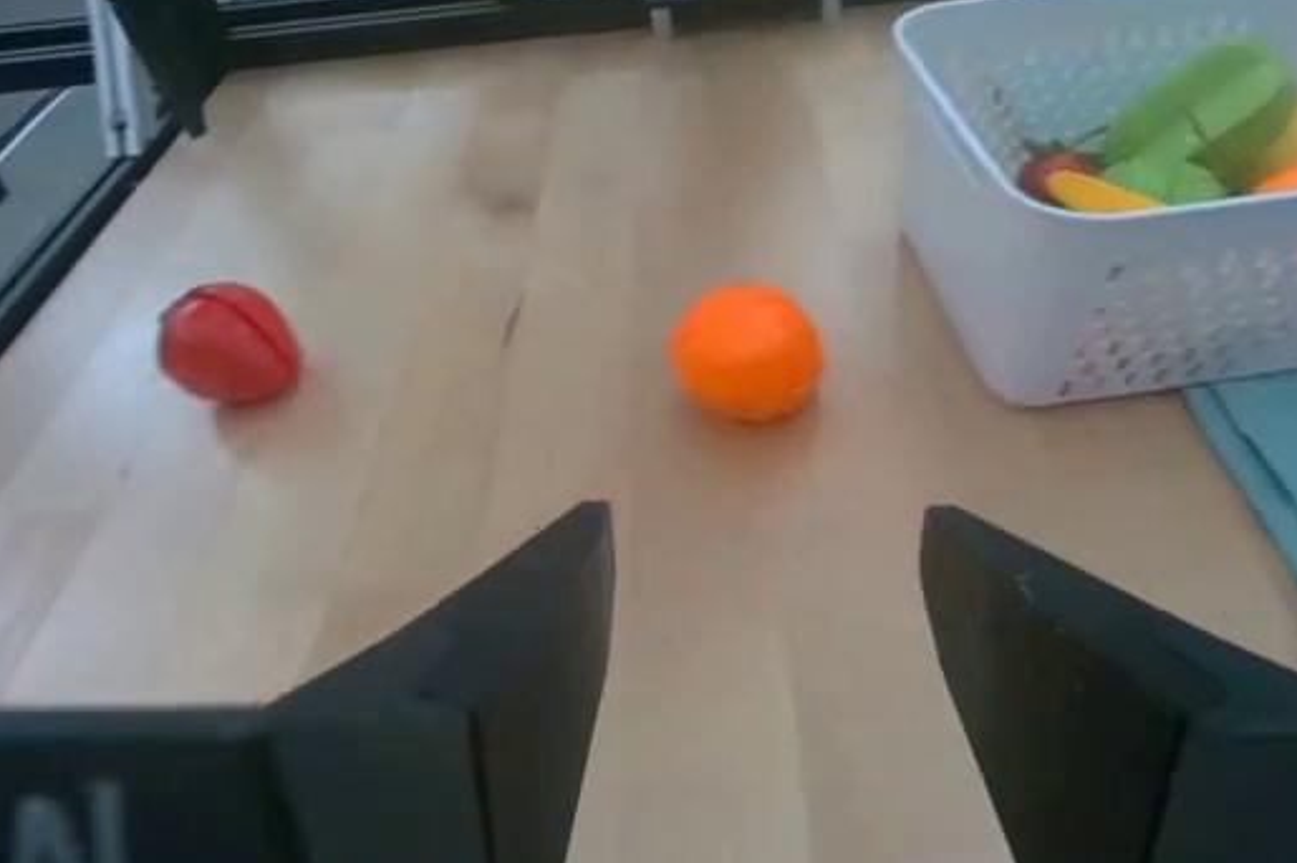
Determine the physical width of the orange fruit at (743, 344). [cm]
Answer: 4.9
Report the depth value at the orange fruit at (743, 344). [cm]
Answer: 27.4
